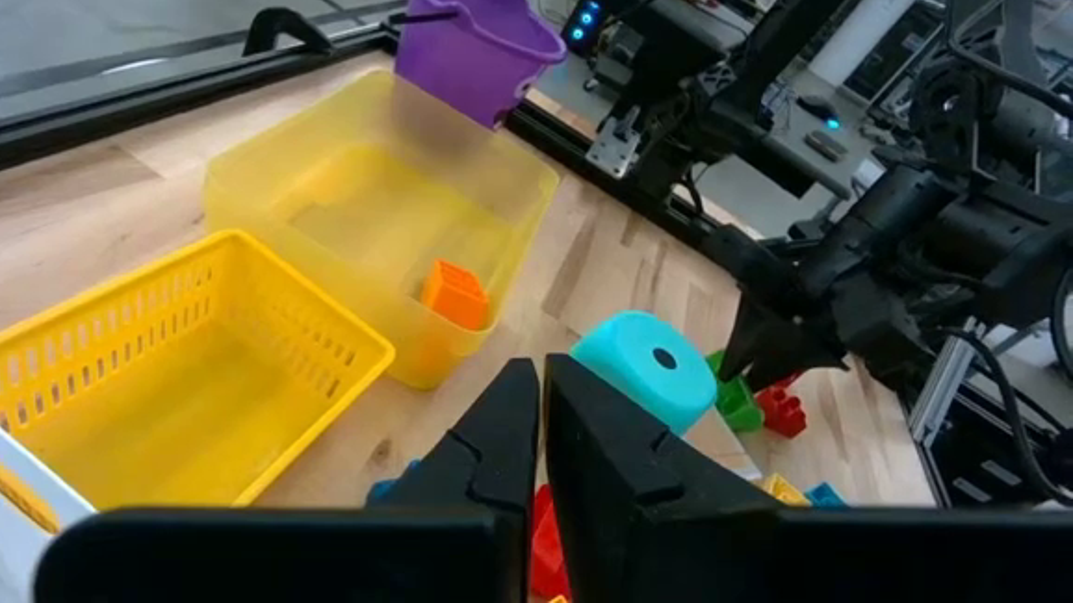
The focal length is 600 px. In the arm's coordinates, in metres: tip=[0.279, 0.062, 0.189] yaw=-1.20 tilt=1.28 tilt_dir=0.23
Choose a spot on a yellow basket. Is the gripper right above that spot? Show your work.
Yellow basket: at (129, 362)
Where the gripper would land: below the image
Gap right in the image ≈ -0.112 m
Gap up in the image ≈ 0.128 m
Image right, in the arm's axes = (cos(yaw), sin(yaw)) = (cos(-1.20), sin(-1.20)) = (0.362, -0.932)
Image up, in the arm's axes = (-sin(yaw), cos(yaw)) = (0.932, 0.362)
Move = gap right · image right + gap up · image up = -0.112 · (0.362, -0.932) + 0.128 · (0.932, 0.362) = (0.079, 0.151) m
Target = tip + move = (0.279, 0.062) + (0.079, 0.151) = (0.358, 0.213) m
Distance to move = √(0.079² + 0.151²) = 0.170 m
Lined up (within 0.02 m)? 0.170 ≥ 0.02, so no
